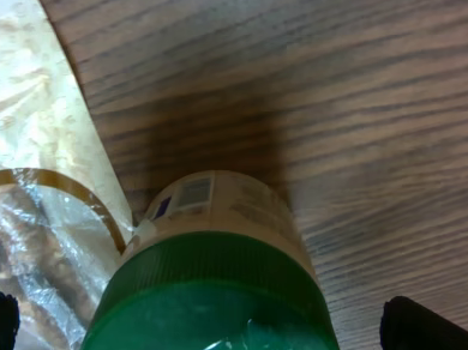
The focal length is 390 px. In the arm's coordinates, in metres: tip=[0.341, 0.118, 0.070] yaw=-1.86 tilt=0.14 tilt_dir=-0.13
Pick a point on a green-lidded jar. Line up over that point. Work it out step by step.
Green-lidded jar: at (211, 323)
Going straight down, the gripper lands at: (205, 315)
Offset right in the picture: about 0.002 m
Offset up in the picture: about 0.008 m (as if seen from straight overhead; perspective puts the point's pixel below the landing spot)
Picture right, in the arm's axes = (cos(yaw), sin(yaw)) = (cos(-1.86), sin(-1.86)) = (-0.285, -0.958)
Picture up, in the arm's axes = (-sin(yaw), cos(yaw)) = (0.958, -0.285)
Move = offset right * picture right + offset up * picture up = 0.002 * (-0.285, -0.958) + 0.008 * (0.958, -0.285) = (0.007, -0.004) m
Target = tip + move = (0.341, 0.118) + (0.007, -0.004) = (0.348, 0.114) m
Distance to move = sqrt(0.007^2 + (-0.004)^2) = 0.008 m
Already lined up (within 0.02 m)? 0.008 < 0.02, so yes
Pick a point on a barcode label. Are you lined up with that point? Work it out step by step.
Barcode label: at (195, 191)
Going straight down, the gripper lands at: (205, 315)
Offset right in the picture: about -0.006 m
Offset up in the picture: about 0.015 m
Picture right, in the arm's axes = (cos(yaw), sin(yaw)) = (cos(-1.86), sin(-1.86)) = (-0.285, -0.958)
Picture up, in the arm's axes = (-sin(yaw), cos(yaw)) = (0.958, -0.285)
Move = offset right * picture right + offset up * picture up = -0.006 * (-0.285, -0.958) + 0.015 * (0.958, -0.285) = (0.016, 0.001) m
Target = tip + move = (0.341, 0.118) + (0.016, 0.001) = (0.357, 0.119) m
Distance to move = sqrt(0.016^2 + 0.001^2) = 0.016 m
Lined up (within 0.02 m)? 0.016 < 0.02, so yes
